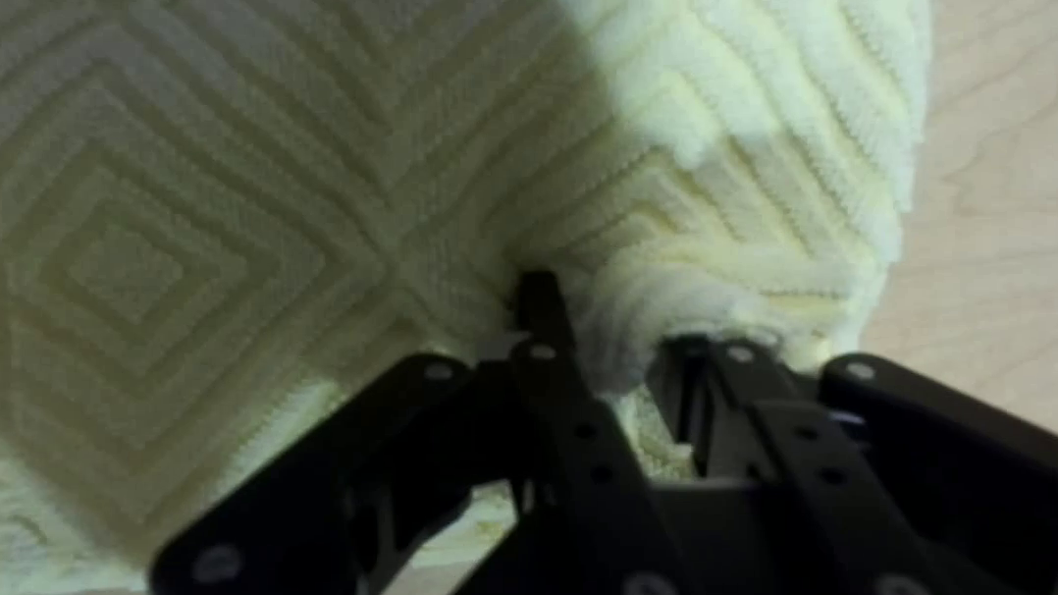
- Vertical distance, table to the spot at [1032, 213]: 0.0 inches.
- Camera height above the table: 7.2 inches.
